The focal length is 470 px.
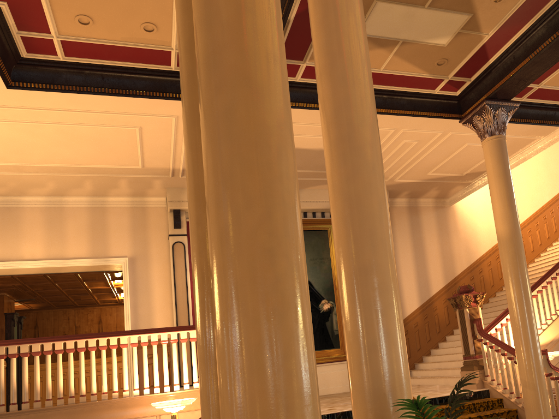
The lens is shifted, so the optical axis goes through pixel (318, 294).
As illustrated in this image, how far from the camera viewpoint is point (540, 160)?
14432 millimetres

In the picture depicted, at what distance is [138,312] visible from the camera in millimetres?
10119

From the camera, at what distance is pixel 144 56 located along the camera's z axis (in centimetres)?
582

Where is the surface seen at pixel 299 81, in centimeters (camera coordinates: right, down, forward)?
(-28, -298, 663)

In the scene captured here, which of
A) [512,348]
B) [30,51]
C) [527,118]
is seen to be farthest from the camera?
[527,118]

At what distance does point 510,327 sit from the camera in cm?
839

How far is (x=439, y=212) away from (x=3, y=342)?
10480mm

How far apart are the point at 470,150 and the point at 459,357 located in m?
4.48

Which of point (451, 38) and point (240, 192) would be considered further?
point (451, 38)

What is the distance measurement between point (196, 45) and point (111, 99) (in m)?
5.87

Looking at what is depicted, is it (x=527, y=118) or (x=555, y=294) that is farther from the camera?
(x=555, y=294)

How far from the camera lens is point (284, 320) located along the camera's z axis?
158 centimetres

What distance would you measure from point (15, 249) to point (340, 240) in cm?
929

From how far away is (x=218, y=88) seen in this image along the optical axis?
1.69 meters

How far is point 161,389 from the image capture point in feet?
32.8

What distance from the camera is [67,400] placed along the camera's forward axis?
46.3 feet

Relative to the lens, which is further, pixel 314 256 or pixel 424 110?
pixel 314 256

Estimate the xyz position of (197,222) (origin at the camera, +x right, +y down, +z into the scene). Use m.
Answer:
(-0.62, -0.37, 2.45)

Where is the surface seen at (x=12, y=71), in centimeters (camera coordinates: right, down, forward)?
(-365, -264, 564)

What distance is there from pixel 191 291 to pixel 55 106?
177 inches

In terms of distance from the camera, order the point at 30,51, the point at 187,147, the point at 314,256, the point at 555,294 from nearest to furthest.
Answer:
the point at 187,147
the point at 30,51
the point at 555,294
the point at 314,256

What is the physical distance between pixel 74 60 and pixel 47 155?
10.0 feet

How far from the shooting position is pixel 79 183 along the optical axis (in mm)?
9438
